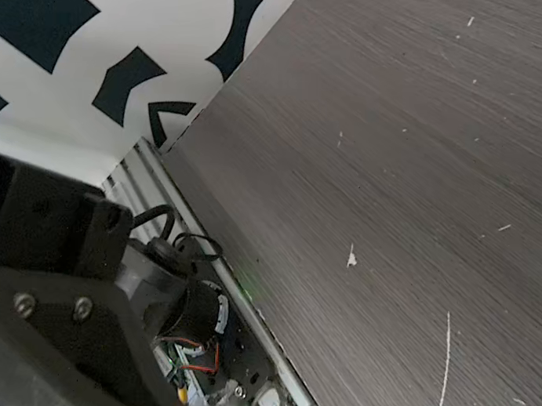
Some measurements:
**Question:** Guess how far the point at (474, 266) is from the lens. Measure in inches.
**Answer:** 17 in

**Question:** At what distance from the camera does the point at (281, 380) appear, in inches?
**Answer:** 19 in

**Question:** What's farther from the viewpoint: the point at (212, 212) or the point at (65, 315)?
**Answer:** the point at (212, 212)

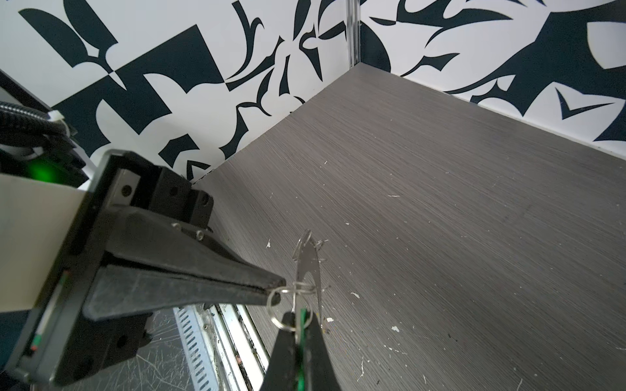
**Question:** Guess how far the point at (367, 159) is from the lens. Measure in inches.
**Answer:** 22 in

**Question:** At what distance from the camera does the point at (240, 137) appear, in inches?
**Answer:** 29 in

**Question:** What's farther from the viewpoint: the point at (334, 32) or the point at (394, 272)?
**Answer:** the point at (334, 32)

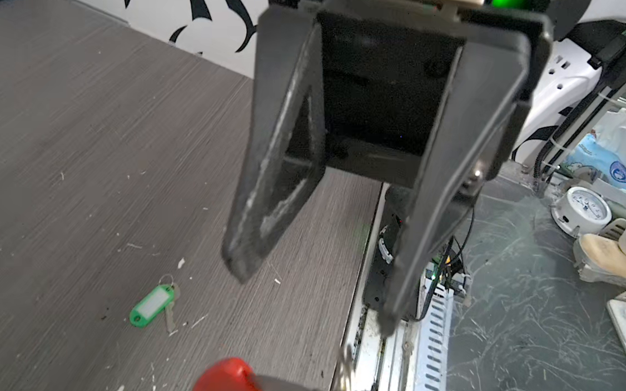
**Question:** Guess how far the point at (510, 246) is from the lens. Measure in inches.
**Answer:** 23 in

**Question:** At what distance from the camera does the point at (270, 320) appear, in inches?
**Answer:** 17 in

**Question:** What's farther from the viewpoint: the point at (204, 61) or the point at (82, 379)?
**Answer:** the point at (204, 61)

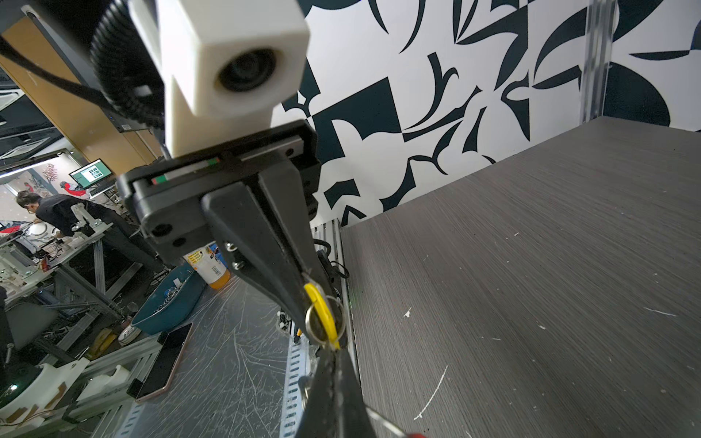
**Question:** Guess how far the point at (528, 285) is from the lens. Measure in inches.
**Answer:** 15 in

**Question:** At what distance from the camera does the point at (182, 323) appear, in inches?
**Answer:** 26 in

**Question:** What's farther from the viewpoint: the point at (414, 314) or the point at (454, 121)?
**Answer:** the point at (454, 121)

